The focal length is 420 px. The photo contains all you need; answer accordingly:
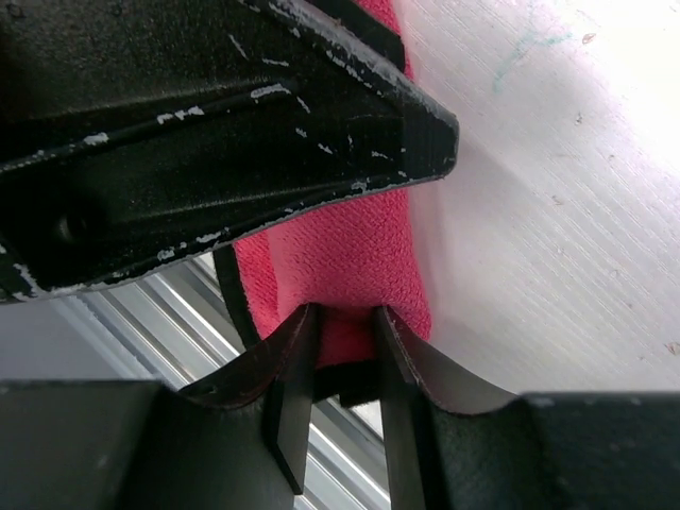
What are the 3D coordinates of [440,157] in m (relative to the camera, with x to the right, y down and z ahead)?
(0.018, -0.021, 0.082)

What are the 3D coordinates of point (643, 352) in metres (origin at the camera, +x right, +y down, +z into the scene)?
(0.093, 0.029, 0.131)

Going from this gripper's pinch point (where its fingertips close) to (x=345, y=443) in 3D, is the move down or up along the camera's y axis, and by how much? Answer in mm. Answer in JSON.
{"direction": "down", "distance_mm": 70}

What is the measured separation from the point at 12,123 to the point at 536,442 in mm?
80

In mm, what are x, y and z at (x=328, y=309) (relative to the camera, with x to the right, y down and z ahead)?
(-7, 16, 143)

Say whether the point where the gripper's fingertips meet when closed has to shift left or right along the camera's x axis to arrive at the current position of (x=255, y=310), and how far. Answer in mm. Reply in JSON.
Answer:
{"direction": "left", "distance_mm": 34}

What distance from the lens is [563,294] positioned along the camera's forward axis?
0.136 meters

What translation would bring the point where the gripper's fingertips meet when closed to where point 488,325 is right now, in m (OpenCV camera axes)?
(0.052, 0.005, 0.001)

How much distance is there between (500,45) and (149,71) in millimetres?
99

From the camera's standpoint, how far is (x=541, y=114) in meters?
0.121

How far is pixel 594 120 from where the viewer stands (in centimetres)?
11.6

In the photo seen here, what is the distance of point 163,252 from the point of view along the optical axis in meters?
0.075

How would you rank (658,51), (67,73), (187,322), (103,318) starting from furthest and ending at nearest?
(103,318), (187,322), (658,51), (67,73)

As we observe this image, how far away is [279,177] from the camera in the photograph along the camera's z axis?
78 mm

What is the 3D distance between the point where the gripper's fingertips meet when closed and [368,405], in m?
0.063

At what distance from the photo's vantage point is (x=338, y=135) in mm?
75

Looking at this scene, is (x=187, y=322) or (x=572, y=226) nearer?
(x=572, y=226)

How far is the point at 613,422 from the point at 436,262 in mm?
120

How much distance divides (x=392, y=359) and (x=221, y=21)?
74 millimetres

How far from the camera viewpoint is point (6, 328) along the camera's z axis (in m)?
0.321

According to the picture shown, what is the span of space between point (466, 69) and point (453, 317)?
0.084 meters

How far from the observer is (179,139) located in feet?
0.228

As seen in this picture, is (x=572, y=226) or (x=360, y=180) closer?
(x=360, y=180)

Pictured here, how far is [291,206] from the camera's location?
0.080 meters

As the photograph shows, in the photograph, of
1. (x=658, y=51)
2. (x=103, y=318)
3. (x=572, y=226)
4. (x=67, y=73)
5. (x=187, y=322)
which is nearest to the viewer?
(x=67, y=73)

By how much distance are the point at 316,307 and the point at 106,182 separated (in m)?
0.081

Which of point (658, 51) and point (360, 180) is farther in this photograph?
point (658, 51)
